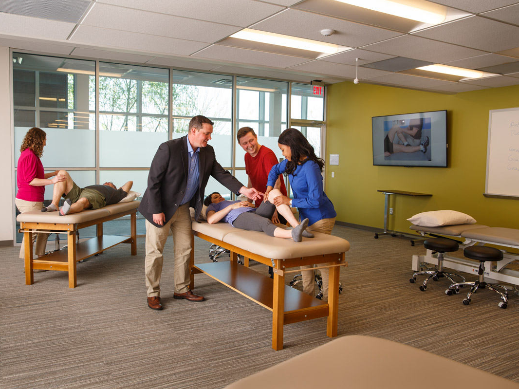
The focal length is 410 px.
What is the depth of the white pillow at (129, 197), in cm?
512.1
